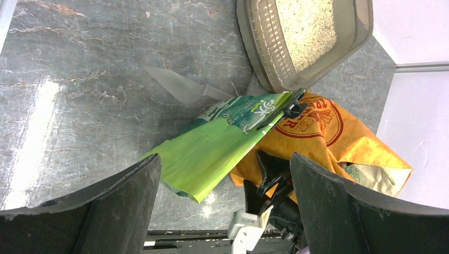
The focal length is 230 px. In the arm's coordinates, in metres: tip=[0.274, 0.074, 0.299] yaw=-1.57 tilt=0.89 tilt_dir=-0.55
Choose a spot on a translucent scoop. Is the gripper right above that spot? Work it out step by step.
Translucent scoop: at (187, 91)
Spot straight below the gripper: (132, 116)
Offset right in the picture ≈ 0.102 m
Offset up in the picture ≈ 0.042 m
Picture right, in the arm's axes = (cos(yaw), sin(yaw)) = (cos(-1.57), sin(-1.57)) = (0.001, -1.000)
Picture up, in the arm's axes = (-sin(yaw), cos(yaw)) = (1.000, 0.001)
Move = offset right × picture right + offset up × picture up = 0.102 × (0.001, -1.000) + 0.042 × (1.000, 0.001) = (0.042, -0.102) m
New position = tip + move = (0.274, 0.074) + (0.042, -0.102) = (0.316, -0.028) m
Length of the move = √(0.042² + (-0.102)²) = 0.110 m
Lined up (within 0.02 m)? 0.110 ≥ 0.02, so no
